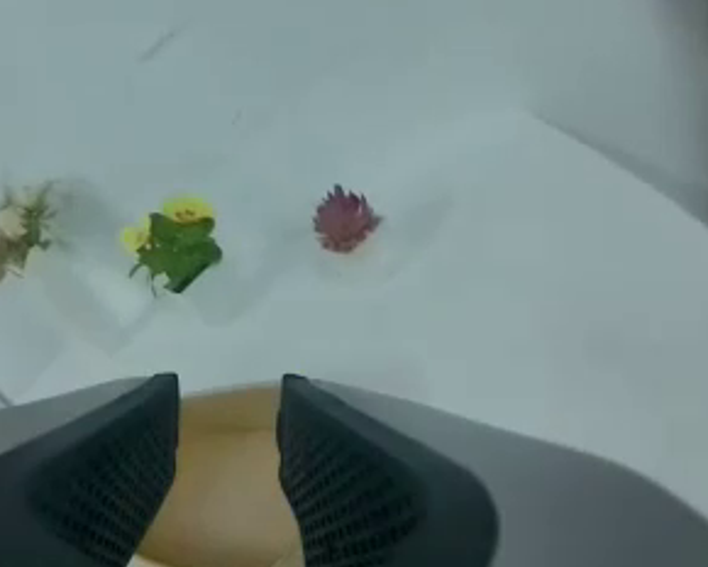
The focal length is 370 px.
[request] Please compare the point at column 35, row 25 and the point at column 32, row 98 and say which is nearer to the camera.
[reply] The point at column 35, row 25
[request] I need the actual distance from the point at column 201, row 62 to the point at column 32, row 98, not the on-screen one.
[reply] 28.9 centimeters
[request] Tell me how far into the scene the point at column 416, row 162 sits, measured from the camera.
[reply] 43.2 centimeters
